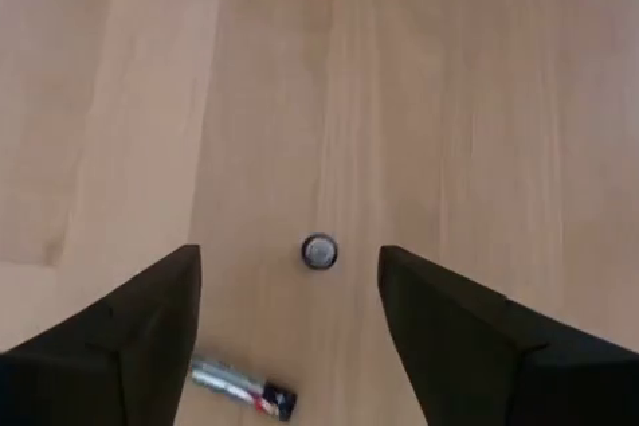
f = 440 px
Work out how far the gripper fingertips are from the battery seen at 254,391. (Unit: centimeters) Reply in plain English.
From the end effector fingertips to the battery seen at 254,391 it is 7.3 centimeters.
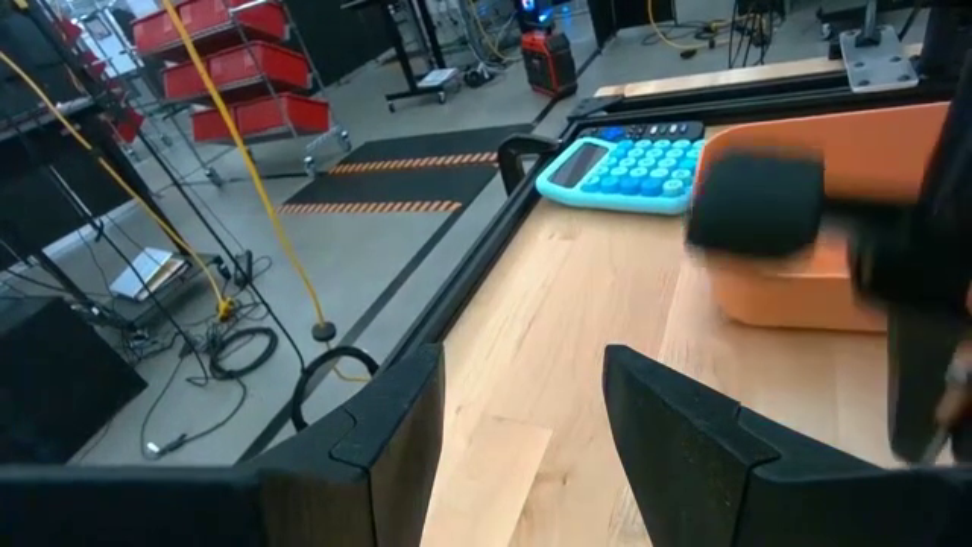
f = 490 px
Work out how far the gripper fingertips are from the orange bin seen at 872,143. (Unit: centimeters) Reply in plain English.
From the end effector fingertips to the orange bin seen at 872,143 it is 34.2 centimeters.
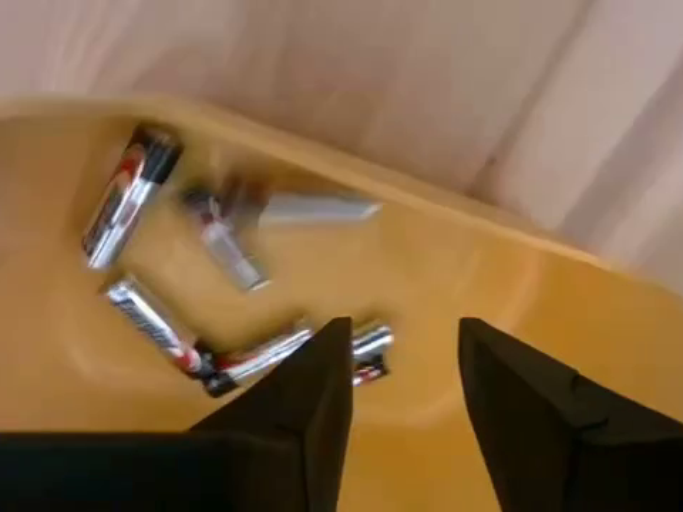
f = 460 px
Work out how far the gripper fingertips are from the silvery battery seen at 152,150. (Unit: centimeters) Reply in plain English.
From the end effector fingertips to the silvery battery seen at 152,150 it is 10.1 centimeters.
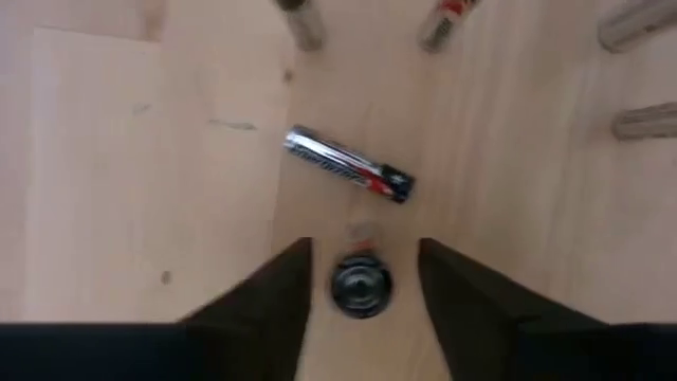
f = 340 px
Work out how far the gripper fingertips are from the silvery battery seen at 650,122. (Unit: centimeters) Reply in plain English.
From the end effector fingertips to the silvery battery seen at 650,122 it is 10.1 centimeters.
